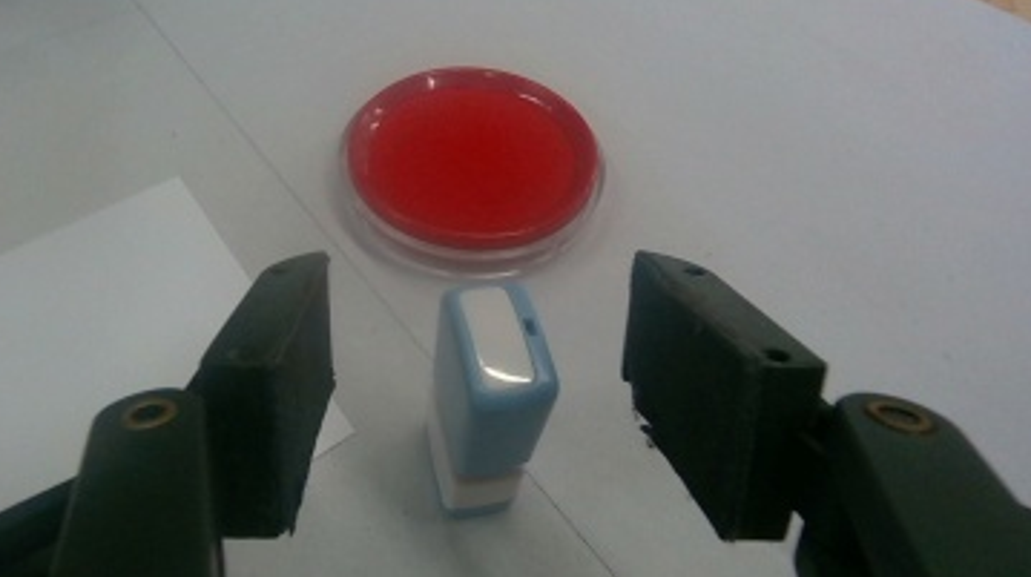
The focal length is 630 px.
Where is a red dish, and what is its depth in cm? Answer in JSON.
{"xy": [472, 162], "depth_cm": 18.9}
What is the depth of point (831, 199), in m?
0.20
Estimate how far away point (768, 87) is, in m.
0.23
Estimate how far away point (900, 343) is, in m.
0.17
